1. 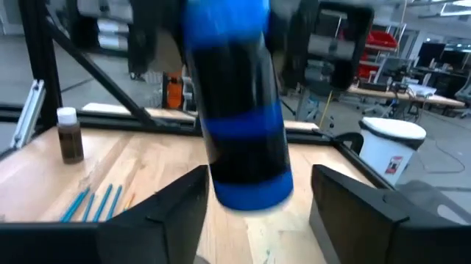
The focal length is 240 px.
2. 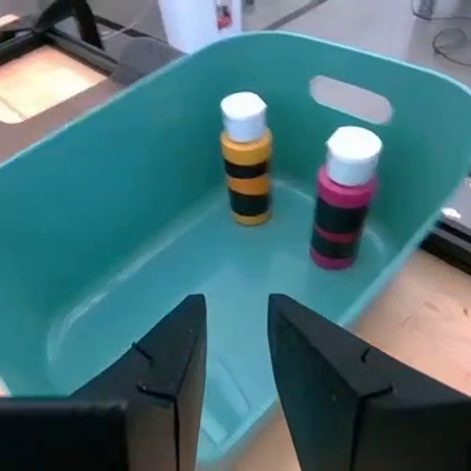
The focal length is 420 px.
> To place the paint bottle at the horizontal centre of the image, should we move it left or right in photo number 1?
Right
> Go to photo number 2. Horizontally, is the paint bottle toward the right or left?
Right
